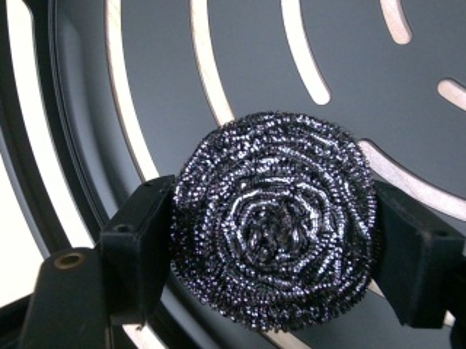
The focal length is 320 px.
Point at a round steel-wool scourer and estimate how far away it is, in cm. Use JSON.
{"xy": [274, 211], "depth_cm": 6.7}
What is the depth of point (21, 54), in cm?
14.9
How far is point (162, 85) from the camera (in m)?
0.140
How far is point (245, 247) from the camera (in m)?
0.067
